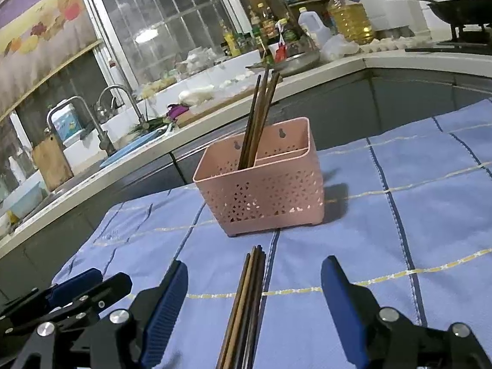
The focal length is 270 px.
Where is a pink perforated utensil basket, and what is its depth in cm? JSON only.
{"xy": [278, 192], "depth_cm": 33.3}
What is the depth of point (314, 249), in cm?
31.4
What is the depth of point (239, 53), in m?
1.203
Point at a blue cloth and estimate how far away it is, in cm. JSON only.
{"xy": [458, 222], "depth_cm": 24.2}
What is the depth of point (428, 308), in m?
0.190
